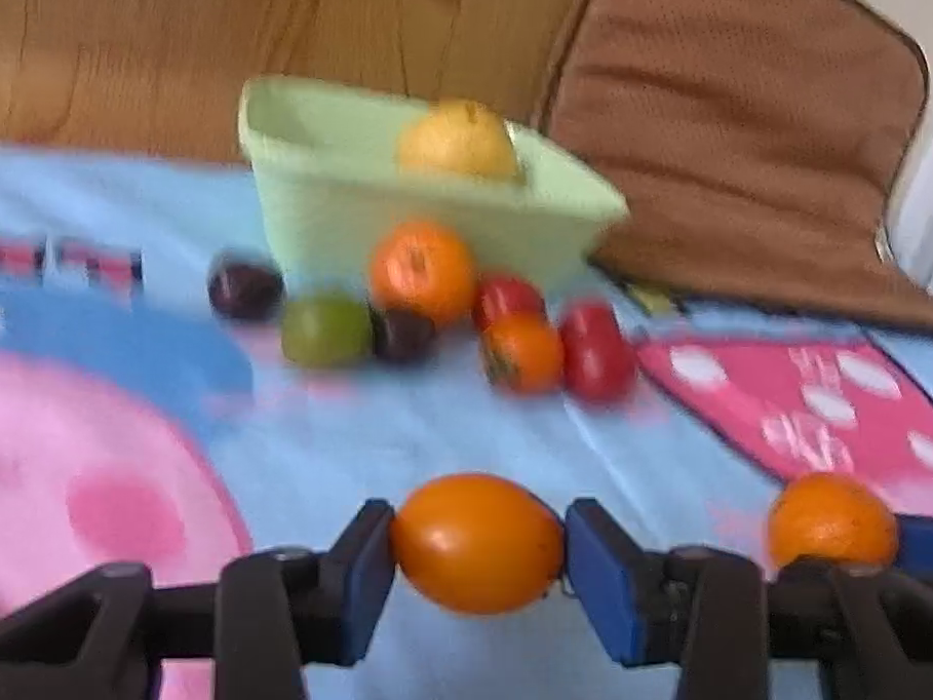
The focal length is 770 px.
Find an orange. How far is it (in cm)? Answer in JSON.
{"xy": [474, 540], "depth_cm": 14.0}
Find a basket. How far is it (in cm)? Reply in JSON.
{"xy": [332, 183], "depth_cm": 28.0}
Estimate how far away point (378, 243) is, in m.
0.299
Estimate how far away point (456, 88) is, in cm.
47.9
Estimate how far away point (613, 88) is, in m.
0.493
